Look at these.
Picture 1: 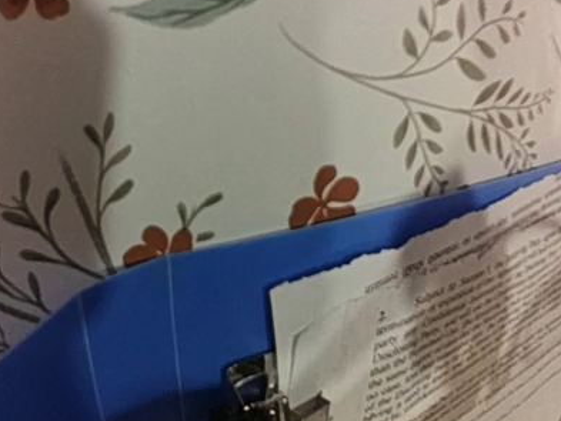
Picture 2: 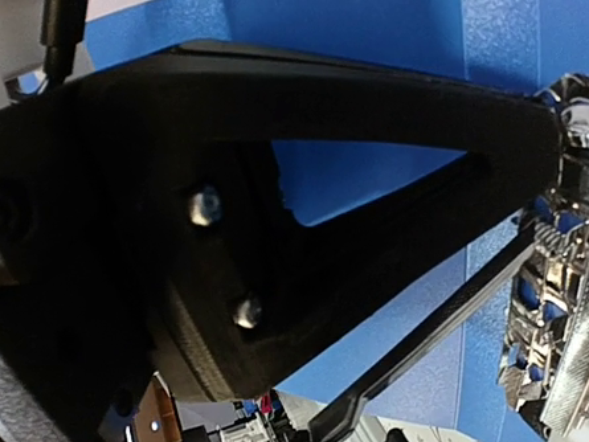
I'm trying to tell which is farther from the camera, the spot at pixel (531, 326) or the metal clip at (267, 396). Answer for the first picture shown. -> spot at pixel (531, 326)
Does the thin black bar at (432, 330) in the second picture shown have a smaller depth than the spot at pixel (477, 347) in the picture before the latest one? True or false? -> true
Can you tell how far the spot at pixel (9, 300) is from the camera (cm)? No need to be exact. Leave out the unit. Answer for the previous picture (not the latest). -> 7
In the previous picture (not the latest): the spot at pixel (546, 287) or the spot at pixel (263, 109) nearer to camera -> spot at pixel (263, 109)
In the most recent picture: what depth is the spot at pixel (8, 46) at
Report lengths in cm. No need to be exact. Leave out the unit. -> 8
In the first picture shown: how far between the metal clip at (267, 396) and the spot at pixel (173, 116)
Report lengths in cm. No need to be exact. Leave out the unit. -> 6
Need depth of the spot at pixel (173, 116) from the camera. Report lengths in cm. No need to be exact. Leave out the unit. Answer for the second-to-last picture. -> 8
